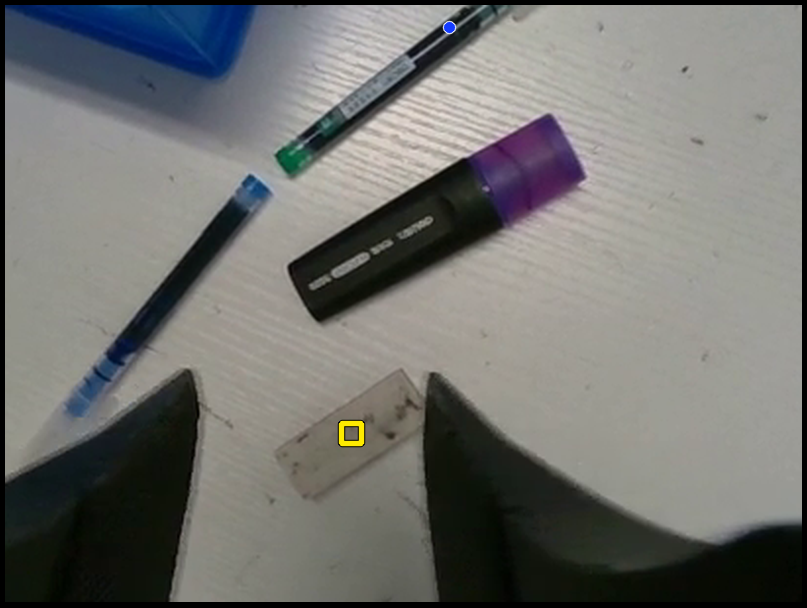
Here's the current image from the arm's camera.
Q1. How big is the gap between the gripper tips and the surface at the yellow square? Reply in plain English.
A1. From the end effector fingertips to the surface at the yellow square it is 12.2 cm.

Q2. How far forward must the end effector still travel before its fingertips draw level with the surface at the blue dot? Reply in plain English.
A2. Depth-wise, along the approach, the surface at the blue dot lies in front of the fingers by 16.2 cm.

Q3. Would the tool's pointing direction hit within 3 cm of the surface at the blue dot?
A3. no

